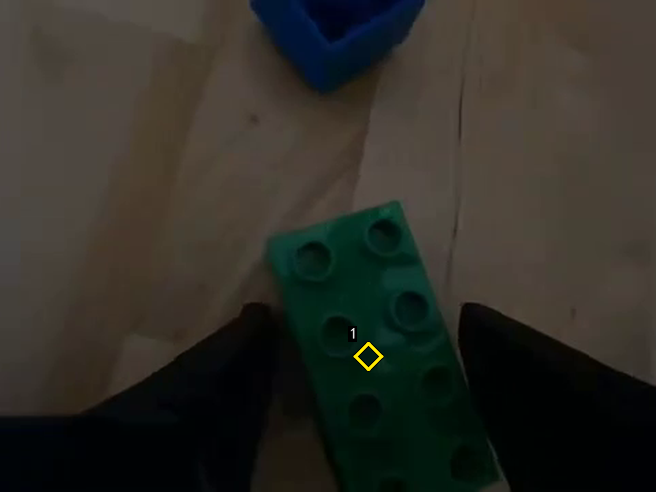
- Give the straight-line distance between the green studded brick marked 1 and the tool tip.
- 1.4cm.
